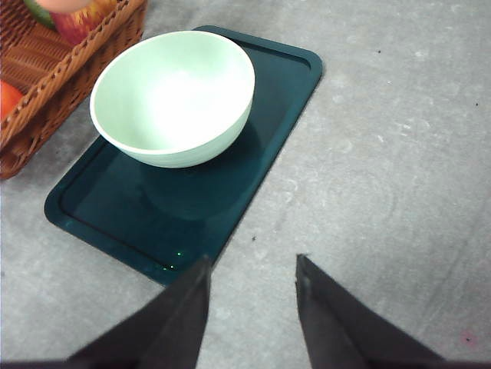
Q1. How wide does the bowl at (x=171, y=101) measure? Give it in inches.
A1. 5.2 inches

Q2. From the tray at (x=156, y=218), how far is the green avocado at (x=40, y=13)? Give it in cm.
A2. 29.7 centimetres

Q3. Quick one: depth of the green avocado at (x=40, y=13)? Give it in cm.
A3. 39.7 centimetres

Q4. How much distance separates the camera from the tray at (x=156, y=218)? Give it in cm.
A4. 28.8 centimetres

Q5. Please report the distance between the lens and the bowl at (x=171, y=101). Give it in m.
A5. 0.333 metres

